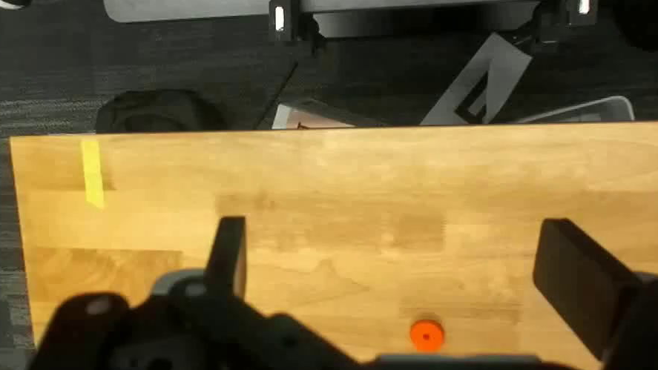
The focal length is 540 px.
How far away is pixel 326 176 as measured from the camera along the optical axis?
631 millimetres

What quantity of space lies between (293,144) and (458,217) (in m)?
0.203

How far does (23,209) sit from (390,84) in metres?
0.927

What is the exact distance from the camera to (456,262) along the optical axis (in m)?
0.627

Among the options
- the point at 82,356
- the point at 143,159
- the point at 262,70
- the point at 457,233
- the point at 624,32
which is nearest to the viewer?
the point at 82,356

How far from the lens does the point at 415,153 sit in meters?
0.611

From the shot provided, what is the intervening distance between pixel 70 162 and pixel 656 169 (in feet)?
2.206

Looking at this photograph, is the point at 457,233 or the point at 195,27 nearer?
the point at 457,233

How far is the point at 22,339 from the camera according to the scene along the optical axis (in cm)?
184.9

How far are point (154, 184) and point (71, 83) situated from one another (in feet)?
3.860

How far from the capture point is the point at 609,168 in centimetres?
58.6

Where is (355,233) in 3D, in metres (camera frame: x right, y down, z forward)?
(0.030, 0.056, 0.638)

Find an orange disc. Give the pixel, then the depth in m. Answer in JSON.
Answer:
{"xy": [426, 335], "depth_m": 0.639}

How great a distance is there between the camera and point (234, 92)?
1481mm

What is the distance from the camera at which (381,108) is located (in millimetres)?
1397

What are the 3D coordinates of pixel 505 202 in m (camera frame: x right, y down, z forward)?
(0.190, 0.019, 0.607)

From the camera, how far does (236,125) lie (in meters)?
1.497

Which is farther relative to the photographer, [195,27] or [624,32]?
[195,27]
